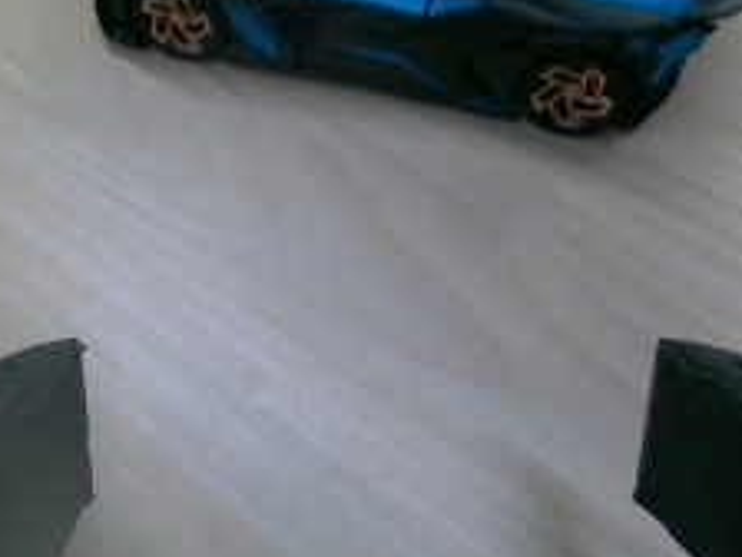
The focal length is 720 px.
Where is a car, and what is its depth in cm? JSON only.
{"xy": [541, 28], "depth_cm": 14.2}
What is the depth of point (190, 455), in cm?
12.6
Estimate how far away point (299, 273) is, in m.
0.144
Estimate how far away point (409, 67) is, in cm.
15.8
